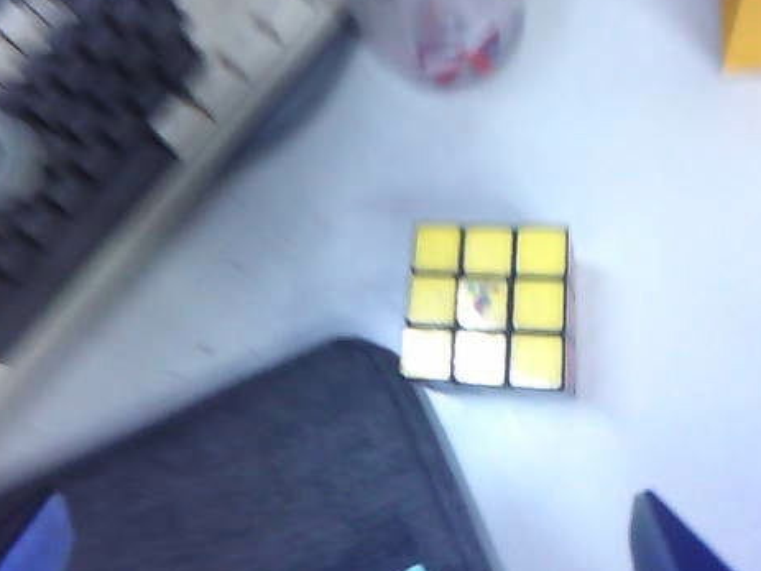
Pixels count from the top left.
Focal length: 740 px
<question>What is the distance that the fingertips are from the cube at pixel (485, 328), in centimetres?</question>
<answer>17.0 centimetres</answer>
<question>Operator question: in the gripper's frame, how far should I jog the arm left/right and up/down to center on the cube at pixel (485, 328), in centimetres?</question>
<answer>right: 3.2 centimetres, down: 8.6 centimetres</answer>
